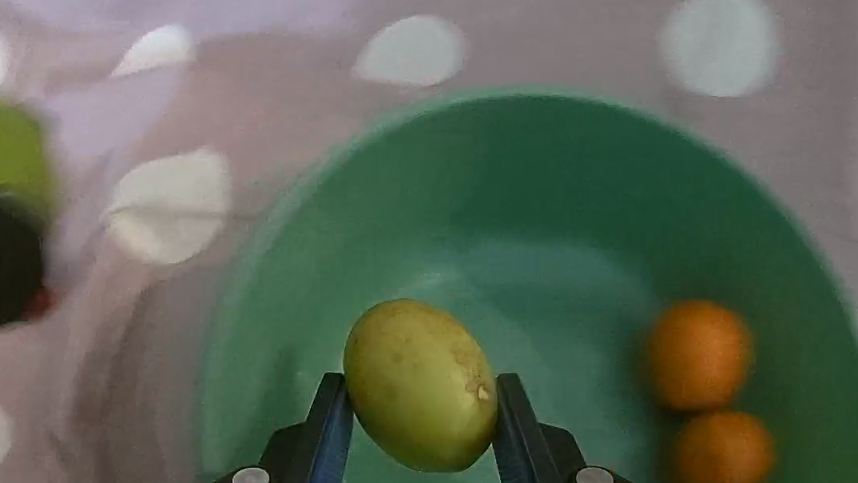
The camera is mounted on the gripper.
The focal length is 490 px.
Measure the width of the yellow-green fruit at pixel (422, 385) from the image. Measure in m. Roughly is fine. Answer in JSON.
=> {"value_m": 0.03}
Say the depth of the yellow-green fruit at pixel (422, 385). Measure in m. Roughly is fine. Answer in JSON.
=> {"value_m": 0.10}
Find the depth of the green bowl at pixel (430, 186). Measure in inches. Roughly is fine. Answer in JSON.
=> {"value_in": 7}
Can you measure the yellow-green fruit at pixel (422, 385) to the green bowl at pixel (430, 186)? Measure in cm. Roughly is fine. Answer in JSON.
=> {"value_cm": 8}
